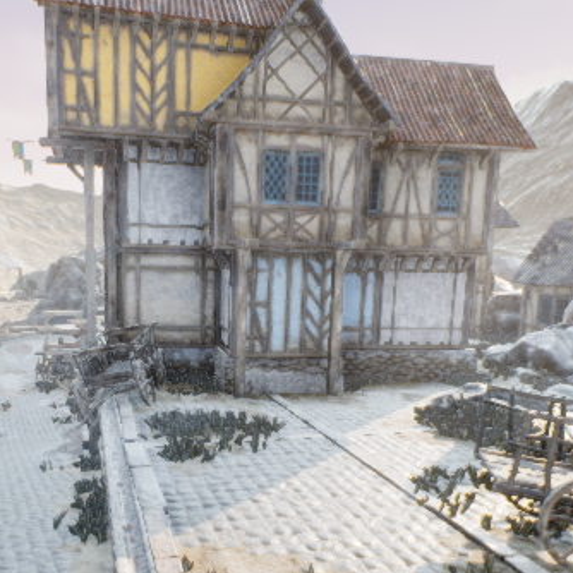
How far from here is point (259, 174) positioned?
14.6 metres

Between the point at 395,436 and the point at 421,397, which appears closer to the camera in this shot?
the point at 395,436

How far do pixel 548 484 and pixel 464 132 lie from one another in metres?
12.8

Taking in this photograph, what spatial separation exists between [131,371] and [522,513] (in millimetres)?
8884

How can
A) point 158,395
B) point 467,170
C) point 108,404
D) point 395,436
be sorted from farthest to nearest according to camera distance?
point 467,170
point 158,395
point 108,404
point 395,436

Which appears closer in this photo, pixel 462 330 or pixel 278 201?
pixel 278 201

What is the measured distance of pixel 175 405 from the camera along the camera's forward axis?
13194 millimetres

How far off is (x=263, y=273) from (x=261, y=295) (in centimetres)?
60

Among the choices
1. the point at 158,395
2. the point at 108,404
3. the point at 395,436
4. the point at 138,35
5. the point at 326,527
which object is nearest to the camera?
the point at 326,527

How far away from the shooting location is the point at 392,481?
8800 millimetres

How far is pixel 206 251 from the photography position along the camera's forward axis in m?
16.3

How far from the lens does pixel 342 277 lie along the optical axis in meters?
15.0

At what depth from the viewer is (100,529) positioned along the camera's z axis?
8032 millimetres

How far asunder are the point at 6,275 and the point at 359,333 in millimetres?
46364

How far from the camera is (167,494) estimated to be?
778 centimetres

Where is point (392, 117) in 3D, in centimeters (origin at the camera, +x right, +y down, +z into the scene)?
(254, -415, 1492)

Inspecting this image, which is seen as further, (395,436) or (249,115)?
(249,115)

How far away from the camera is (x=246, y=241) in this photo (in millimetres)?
13319

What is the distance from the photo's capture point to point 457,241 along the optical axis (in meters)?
17.5

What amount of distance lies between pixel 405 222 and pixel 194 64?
24.4ft

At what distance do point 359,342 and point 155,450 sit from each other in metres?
9.06

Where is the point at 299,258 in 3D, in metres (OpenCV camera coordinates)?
(0.27, -0.70, 15.20)

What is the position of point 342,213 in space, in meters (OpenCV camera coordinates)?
(1.39, -1.86, 15.28)
